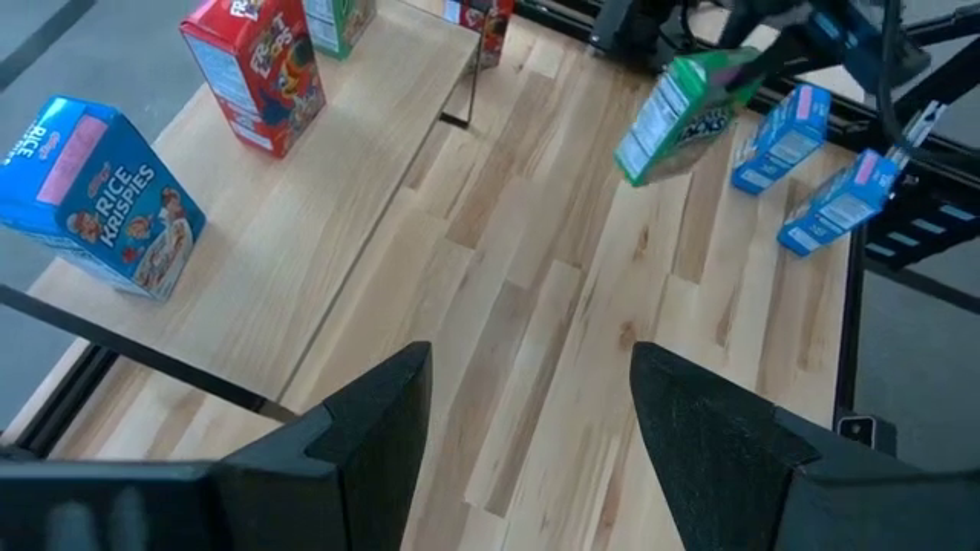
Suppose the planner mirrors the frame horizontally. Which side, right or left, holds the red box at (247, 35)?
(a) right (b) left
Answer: (a)
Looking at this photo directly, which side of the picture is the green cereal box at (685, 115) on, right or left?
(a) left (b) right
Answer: (b)
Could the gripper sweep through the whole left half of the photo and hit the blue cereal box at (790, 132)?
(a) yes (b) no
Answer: (b)
